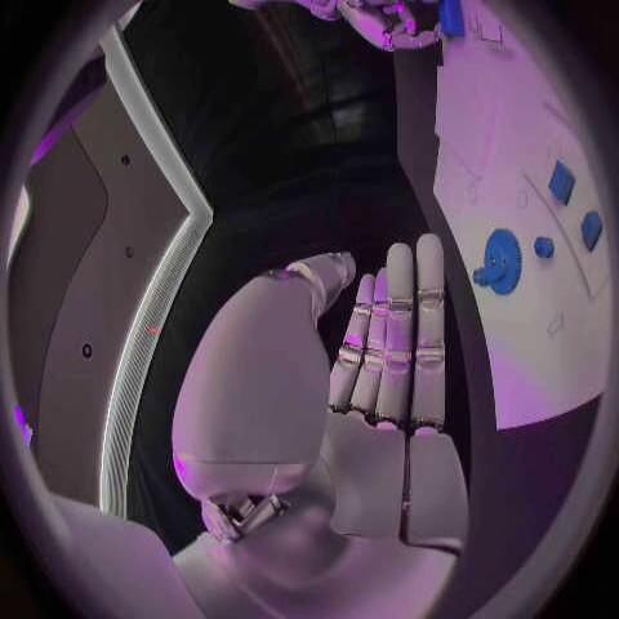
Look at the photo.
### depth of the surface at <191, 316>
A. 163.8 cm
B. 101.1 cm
B

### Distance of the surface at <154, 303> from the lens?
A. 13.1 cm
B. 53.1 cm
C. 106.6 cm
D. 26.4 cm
C

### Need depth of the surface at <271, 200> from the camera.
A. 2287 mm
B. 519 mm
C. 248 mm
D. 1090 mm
D

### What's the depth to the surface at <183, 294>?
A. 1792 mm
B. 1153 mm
B

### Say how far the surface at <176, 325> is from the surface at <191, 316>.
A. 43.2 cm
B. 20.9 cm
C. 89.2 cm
B

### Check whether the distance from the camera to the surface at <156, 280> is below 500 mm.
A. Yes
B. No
B

